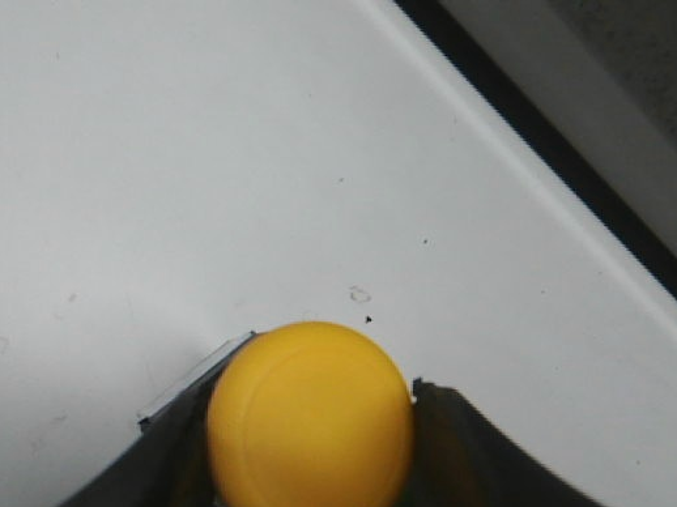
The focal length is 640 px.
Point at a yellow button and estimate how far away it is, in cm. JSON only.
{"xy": [309, 417], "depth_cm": 11.2}
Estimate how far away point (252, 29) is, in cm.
25.8
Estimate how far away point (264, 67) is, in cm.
25.7
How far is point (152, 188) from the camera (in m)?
0.228
